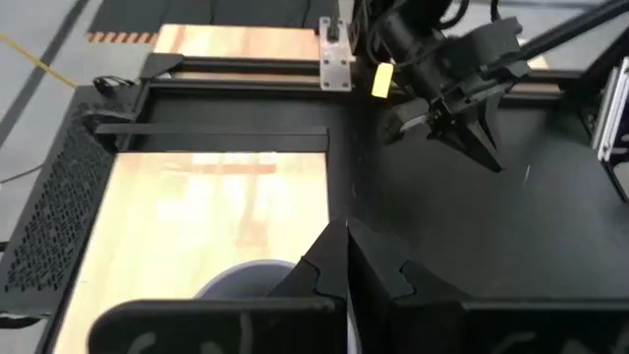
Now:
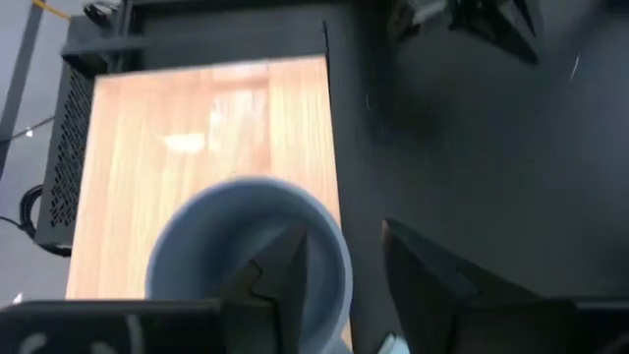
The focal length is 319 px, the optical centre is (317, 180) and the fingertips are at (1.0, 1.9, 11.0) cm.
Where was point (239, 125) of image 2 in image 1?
[244, 207]
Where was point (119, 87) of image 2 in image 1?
[139, 163]
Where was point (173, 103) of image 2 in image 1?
[187, 182]
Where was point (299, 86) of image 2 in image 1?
[300, 177]
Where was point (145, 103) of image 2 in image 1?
[162, 180]
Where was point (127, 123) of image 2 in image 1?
[141, 196]
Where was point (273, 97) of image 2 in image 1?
[277, 185]
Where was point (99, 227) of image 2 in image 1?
[96, 296]
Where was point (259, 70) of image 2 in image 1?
[268, 159]
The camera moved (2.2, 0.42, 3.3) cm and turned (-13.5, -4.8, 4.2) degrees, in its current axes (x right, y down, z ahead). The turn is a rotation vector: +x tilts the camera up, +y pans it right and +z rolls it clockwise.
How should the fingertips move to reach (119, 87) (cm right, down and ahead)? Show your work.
Same point in image 1: (139, 163)
Lens distortion: small
Without the rotation = (139, 163) rotated by (13.5, 4.8, -4.2) degrees = (164, 100)
Disparity in x = 164 − 119 = 45 px
Pixels from centre = 164 − 317 = -153 px
Depth = (focal length × move right − pixels from centre × move ahead) / disparity = (319 × 2.2 − (-153) × 3.3) / 45 = (701.8 − (-504.9)) / 45 = 1206.7 / 45 = 26.8 cm
Right of the camera ≈ -16.8 cm
Down from the camera ≈ -8.0 cm
From the fingertips = (right, down, depth) − fingertips = (-16.8, -8.0, 26.8) − (1.0, 1.9, 11.0) = (-17.8, -9.9, 15.8) cm
Between the fingers? no
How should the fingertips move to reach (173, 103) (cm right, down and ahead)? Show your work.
Same point in image 1: (187, 182)
Lens distortion: small
Without the rotation = (187, 182) rotated by (13.5, 4.8, -4.2) degrees = (212, 115)
Disparity in x = 212 − 173 = 39 px
Pixels from centre = 212 − 317 = -105 px
Depth = (focal length × move right − pixels from centre × move ahead) / disparity = (319 × 2.2 − (-105) × 3.3) / 39 = (701.8 − (-346.5)) / 39 = 1048.3 / 39 = 26.9 cm
Right of the camera = (x − centre x) × depth / focal length = (173 − 317) × 26.9 / 319 = -12.1 cm
Down from the camera = (y − centre y) × depth / focal length = (103 − 180) × 26.9 / 319 = -6.5 cm
From the fingertips = (right, down, depth) − fingertips = (-12.1, -6.5, 26.9) − (1.0, 1.9, 11.0) = (-13.1, -8.4, 15.9) cm
Between the fingers? no
